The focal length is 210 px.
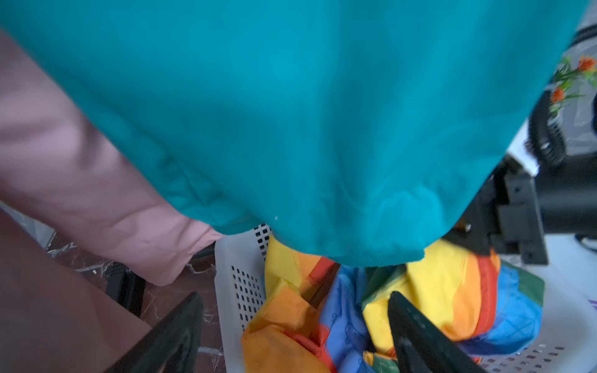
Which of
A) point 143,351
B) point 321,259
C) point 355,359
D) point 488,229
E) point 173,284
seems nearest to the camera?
point 143,351

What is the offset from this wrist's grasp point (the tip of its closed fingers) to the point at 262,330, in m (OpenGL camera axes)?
(-0.032, -0.075, -0.098)

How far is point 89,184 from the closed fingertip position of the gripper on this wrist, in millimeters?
110

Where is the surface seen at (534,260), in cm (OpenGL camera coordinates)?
(17.1, -5.1, -15.1)

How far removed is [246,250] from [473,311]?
25.2 cm

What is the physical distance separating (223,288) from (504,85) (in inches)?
10.03

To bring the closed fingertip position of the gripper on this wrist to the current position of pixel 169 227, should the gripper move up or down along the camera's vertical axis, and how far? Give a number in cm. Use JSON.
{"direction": "up", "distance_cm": 2.4}

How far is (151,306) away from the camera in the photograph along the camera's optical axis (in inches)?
12.22

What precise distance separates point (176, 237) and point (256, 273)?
0.613 ft

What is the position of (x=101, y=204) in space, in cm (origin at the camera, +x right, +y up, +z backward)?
(-10.1, -0.9, -10.8)

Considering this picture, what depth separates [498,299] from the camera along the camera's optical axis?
188mm

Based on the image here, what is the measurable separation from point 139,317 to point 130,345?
0.203m

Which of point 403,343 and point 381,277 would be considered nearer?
point 403,343

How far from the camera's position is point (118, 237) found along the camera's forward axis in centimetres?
12.7

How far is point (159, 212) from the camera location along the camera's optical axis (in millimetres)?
131

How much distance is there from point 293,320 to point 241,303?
0.062 m

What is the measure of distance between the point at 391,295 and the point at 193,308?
84 mm

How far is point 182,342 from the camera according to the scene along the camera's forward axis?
0.080 meters

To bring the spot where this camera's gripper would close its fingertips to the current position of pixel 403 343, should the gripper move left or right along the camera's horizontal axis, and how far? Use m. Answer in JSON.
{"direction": "right", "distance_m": 0.042}

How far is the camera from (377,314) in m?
0.214

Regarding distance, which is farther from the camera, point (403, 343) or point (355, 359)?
point (355, 359)

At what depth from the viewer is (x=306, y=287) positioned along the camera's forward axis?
0.272m

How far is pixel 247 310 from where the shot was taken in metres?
0.243

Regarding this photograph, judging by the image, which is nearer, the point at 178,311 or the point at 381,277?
the point at 178,311

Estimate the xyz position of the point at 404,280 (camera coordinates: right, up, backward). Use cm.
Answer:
(10.3, -8.6, -20.3)

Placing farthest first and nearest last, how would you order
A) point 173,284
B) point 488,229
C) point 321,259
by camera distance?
point 173,284 → point 321,259 → point 488,229

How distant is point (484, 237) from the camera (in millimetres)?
175
